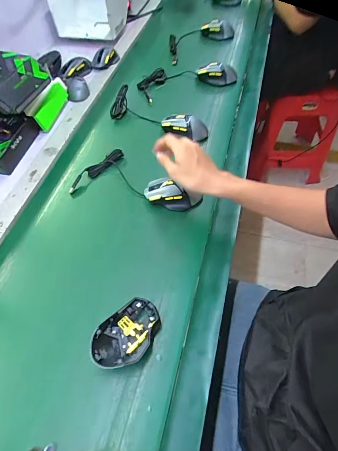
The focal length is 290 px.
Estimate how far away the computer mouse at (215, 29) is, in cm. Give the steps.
Edge pixels: (199, 30), (234, 30)
Actual size ≈ 12.6 cm
Size in pixels = 234 - 199 = 35 px
Distance = focal length × actual size / size in pixels = 290 × 12.6 / 35 = 104.4 cm
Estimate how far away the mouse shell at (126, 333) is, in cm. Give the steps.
Edge pixels: (94, 362), (158, 312)
Actual size ≈ 12.7 cm
Size in pixels = √((158 - 94)² + (362 - 312)²) = 81 px
Distance = focal length × actual size / size in pixels = 290 × 12.7 / 81 = 45.5 cm
